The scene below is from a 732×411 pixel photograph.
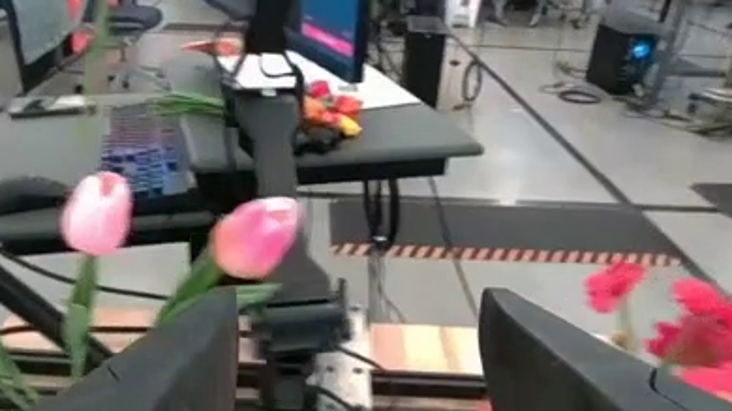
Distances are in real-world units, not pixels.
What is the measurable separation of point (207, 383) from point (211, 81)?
3.632ft

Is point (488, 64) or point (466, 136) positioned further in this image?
point (488, 64)

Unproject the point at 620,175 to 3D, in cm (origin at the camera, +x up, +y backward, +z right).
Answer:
(16.9, -356.9, 141.8)

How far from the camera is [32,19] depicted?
12.128 feet

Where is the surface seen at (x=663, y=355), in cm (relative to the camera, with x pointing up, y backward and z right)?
(-8.1, -34.3, 15.9)

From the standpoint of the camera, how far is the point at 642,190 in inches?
134.25

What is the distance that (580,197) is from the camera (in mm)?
3254

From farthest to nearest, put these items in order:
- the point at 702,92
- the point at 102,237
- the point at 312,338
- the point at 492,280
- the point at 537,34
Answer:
the point at 537,34, the point at 702,92, the point at 492,280, the point at 312,338, the point at 102,237

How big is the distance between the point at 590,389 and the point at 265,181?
568 mm

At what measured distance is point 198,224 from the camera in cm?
84.5

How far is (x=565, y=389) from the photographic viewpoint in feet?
0.259

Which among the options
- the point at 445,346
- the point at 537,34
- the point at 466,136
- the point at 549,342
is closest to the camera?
the point at 549,342

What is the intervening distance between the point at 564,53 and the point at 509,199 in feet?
10.653

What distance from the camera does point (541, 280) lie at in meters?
2.529

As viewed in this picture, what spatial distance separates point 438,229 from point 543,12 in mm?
3983

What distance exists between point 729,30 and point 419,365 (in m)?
5.336

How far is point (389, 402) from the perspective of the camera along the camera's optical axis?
63.9 cm

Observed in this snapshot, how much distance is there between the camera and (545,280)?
253.2 cm

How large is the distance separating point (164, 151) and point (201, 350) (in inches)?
36.40

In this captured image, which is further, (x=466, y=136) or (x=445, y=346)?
(x=466, y=136)

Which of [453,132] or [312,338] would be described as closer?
[312,338]

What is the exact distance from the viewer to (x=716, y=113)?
14.700 ft

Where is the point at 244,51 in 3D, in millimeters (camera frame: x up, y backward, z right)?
(174, -678, -138)
